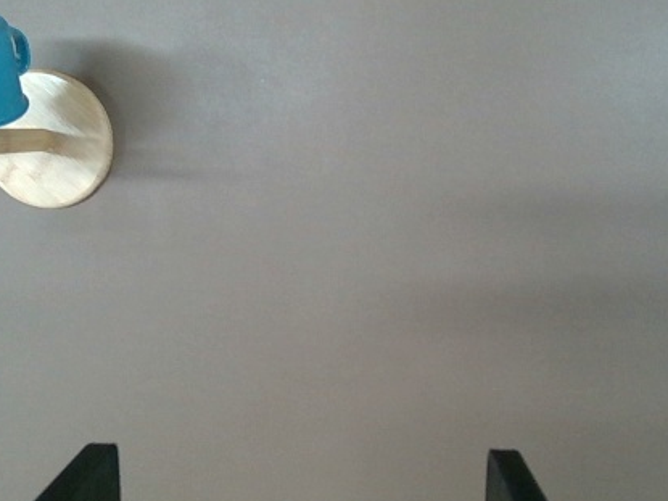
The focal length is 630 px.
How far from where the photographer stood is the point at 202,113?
1.958 ft

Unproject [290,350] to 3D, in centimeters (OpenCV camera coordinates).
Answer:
(-4.4, 10.2, 63.8)

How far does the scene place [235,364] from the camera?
0.645 metres

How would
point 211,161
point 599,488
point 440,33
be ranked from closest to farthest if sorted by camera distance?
1. point 440,33
2. point 211,161
3. point 599,488

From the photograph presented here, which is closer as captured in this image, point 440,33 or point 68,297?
point 440,33

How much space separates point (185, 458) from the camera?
0.670 m

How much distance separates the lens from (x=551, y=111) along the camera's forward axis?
57.5 centimetres

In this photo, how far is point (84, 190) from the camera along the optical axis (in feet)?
1.989

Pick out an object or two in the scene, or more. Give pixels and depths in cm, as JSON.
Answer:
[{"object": "wooden mug rack", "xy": [39, 145], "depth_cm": 57.8}]

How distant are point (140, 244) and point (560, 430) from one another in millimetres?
467

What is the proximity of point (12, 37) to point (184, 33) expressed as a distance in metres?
0.154

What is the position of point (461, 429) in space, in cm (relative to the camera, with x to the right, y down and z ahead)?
(13.1, 18.4, 64.2)

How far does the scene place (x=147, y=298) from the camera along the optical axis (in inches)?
25.08

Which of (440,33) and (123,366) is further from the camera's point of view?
(123,366)

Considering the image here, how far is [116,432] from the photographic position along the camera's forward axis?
2.196ft

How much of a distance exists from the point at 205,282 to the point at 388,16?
0.311m

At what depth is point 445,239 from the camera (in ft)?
1.985

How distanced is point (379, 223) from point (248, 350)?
187mm
